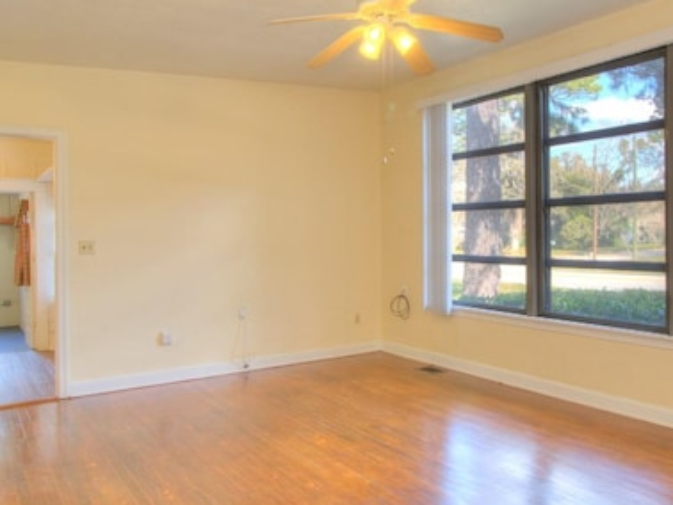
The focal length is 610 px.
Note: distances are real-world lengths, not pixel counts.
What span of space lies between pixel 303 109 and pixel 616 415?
13.9ft

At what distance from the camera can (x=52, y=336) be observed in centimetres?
810

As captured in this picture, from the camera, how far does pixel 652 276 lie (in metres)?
4.03

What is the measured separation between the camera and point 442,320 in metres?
6.02

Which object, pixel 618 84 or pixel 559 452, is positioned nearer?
pixel 559 452

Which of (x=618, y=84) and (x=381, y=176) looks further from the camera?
(x=381, y=176)

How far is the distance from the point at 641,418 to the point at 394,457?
1.80m

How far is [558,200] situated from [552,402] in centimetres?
162

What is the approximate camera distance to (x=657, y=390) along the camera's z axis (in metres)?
3.92

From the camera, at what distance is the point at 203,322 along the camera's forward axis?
240 inches

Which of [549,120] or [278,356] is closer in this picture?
[549,120]

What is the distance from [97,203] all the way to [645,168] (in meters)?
4.53

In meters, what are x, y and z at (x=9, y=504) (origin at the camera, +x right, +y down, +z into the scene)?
(-1.62, 1.28, 3.39)

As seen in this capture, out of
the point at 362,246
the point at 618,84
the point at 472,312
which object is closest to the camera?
the point at 618,84

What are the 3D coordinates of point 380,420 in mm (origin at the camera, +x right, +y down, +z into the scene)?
(329, 1207, 4391)

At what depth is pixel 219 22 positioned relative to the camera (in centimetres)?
445

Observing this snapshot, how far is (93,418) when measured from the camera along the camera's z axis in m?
4.88

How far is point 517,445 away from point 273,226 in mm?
3528

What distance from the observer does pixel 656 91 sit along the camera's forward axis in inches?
156

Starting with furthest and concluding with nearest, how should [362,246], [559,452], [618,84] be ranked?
[362,246] → [618,84] → [559,452]

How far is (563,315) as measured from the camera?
15.7ft

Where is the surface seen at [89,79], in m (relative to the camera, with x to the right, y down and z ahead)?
(-2.09, -1.50, 5.68)

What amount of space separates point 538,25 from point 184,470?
3856 millimetres
